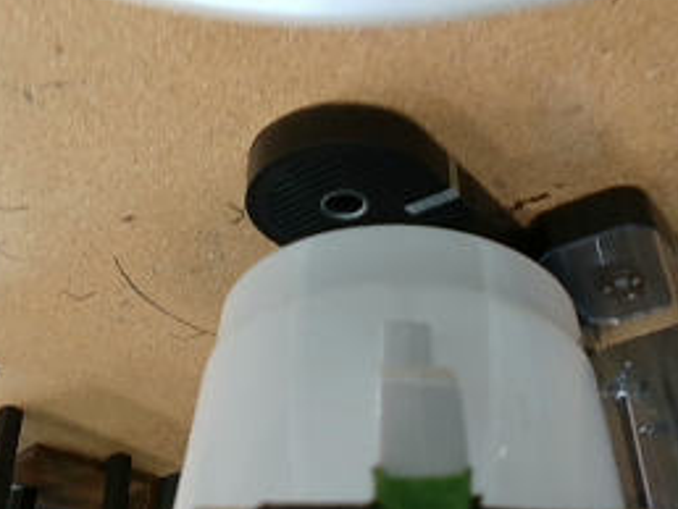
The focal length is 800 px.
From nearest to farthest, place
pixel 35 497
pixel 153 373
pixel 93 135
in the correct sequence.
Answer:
pixel 93 135, pixel 153 373, pixel 35 497

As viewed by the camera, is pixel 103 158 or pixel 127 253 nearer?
pixel 103 158

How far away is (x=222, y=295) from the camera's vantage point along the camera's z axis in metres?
0.623

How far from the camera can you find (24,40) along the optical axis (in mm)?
407

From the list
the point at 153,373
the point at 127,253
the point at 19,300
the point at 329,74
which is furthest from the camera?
the point at 153,373

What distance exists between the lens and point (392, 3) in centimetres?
15.4

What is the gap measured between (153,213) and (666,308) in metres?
0.324

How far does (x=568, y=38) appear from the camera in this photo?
0.405 metres

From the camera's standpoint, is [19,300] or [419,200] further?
[19,300]

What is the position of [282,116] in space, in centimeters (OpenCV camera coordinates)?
(-3.2, -7.8, 45.2)

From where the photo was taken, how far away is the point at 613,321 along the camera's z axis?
486 millimetres

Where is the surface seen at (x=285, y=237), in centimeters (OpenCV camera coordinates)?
(-3.4, -1.1, 50.3)

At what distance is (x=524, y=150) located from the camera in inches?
18.84

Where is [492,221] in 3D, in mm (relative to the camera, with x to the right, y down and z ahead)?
(96, -20, 499)

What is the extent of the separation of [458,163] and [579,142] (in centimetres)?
7.1

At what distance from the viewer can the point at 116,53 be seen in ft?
1.356

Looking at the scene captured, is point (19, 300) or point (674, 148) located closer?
point (674, 148)

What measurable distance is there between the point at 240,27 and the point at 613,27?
0.186 meters

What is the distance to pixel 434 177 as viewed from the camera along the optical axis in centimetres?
45.2

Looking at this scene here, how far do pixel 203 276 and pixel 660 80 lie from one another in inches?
13.37

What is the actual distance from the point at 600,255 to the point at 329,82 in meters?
0.203

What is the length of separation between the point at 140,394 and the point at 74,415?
95 millimetres

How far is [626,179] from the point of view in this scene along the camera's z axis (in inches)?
19.78
